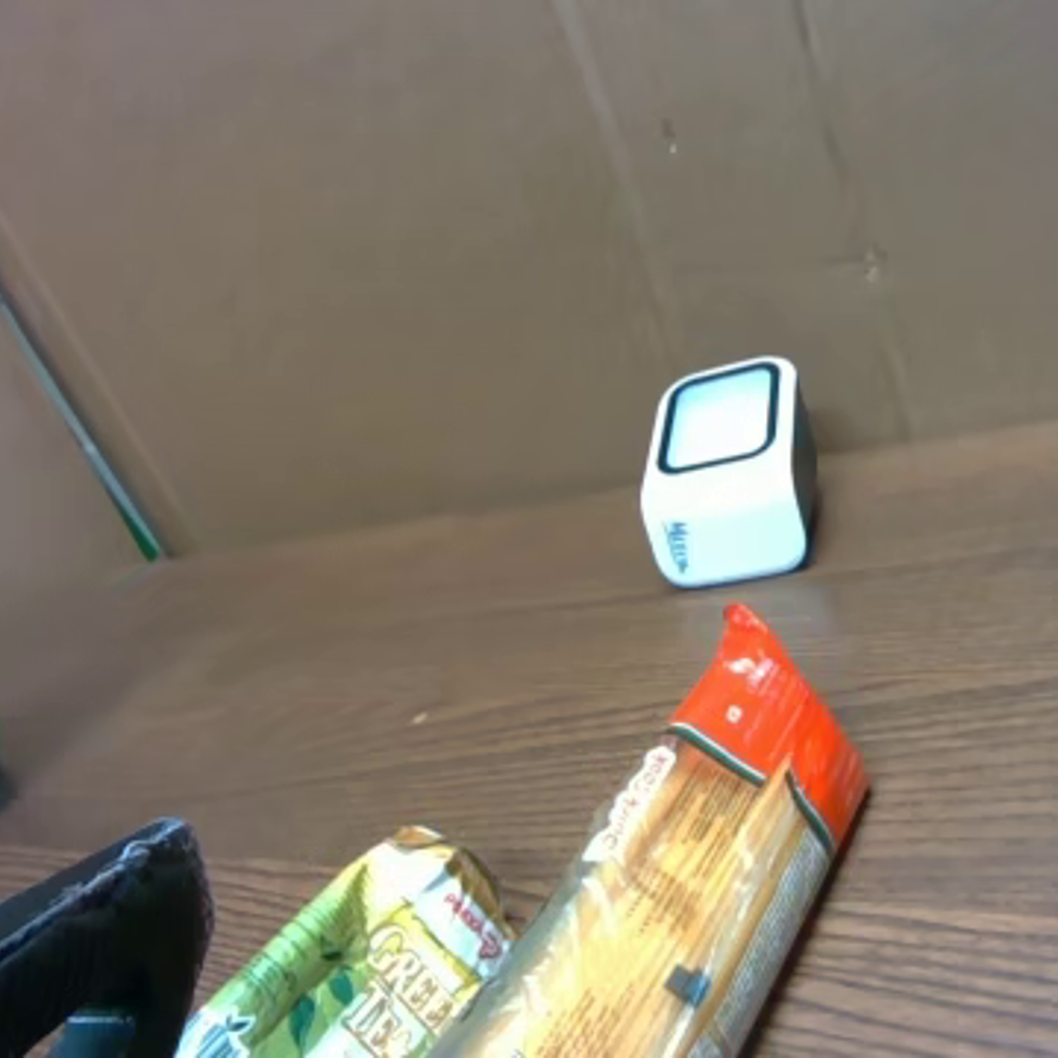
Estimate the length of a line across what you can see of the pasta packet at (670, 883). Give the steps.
Physical size ≈ 7.0 cm
Endpoints: (593, 832), (784, 959)
Apparent size = √((784 - 593)² + (959 - 832)²) = 229 px
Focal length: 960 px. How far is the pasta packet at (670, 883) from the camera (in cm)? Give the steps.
Distance = focal length × physical size / apparent size = 960 × 7.0 / 229 = 29.3 cm
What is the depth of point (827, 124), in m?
0.562
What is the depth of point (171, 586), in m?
0.909
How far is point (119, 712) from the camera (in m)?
0.678
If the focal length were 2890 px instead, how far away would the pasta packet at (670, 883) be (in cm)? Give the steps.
Distance = focal length × physical size / apparent size = 2890 × 7.0 / 229 = 88.3 cm
